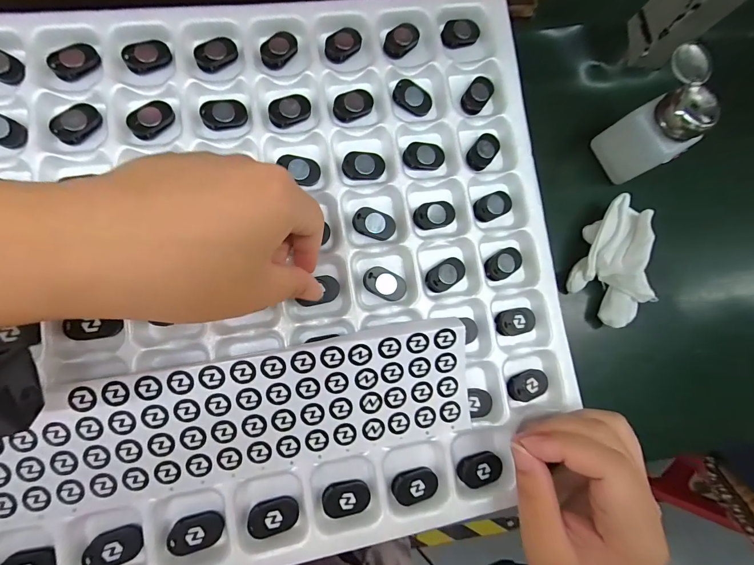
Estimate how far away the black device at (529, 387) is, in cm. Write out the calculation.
Opposite edges: (506, 385), (548, 385)
Real size ≈ 2.8 cm
Size in the image = 548 − 506 = 42 px
Focal length ≈ 350 px
Depth = focal length × real size ÷ size in the image = 350 × 2.8 ÷ 42 = 23.3 cm
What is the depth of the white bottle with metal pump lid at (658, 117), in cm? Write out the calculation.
Opposite edges: (711, 63), (607, 176)
Real size ≈ 12.6 cm
Size in the image = √((711 − 607)² + (176 − 63)²) = 154 px
Depth = focal length × real size ÷ size in the image = 350 × 12.6 ÷ 154 = 28.6 cm
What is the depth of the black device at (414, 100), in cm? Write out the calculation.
Opposite edges: (395, 86), (430, 109)
Real size ≈ 3.0 cm
Size in the image = √((430 − 395)² + (109 − 86)²) = 42 px
Depth = focal length × real size ÷ size in the image = 350 × 3.0 ÷ 42 = 25.0 cm
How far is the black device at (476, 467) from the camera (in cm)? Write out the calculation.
Opposite edges: (456, 469), (502, 469)
Real size ≈ 3.0 cm
Size in the image = 502 − 456 = 46 px
Depth = focal length × real size ÷ size in the image = 350 × 3.0 ÷ 46 = 22.8 cm
